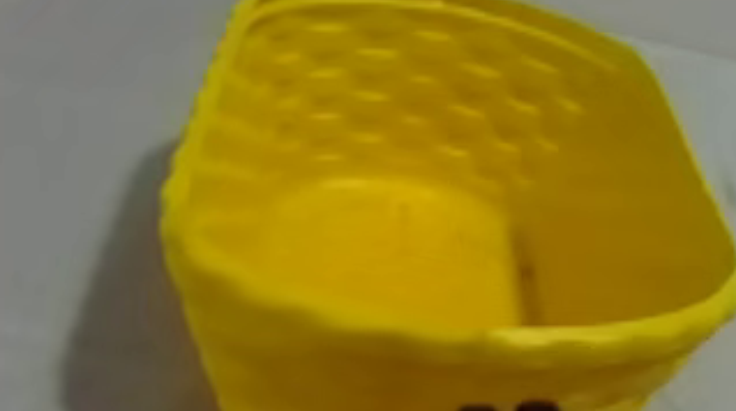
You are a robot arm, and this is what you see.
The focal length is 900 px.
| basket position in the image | (444, 262) |
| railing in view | No. |
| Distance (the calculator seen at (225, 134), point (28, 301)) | Calculator not visible. |
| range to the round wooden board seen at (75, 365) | No round wooden board in this image. |
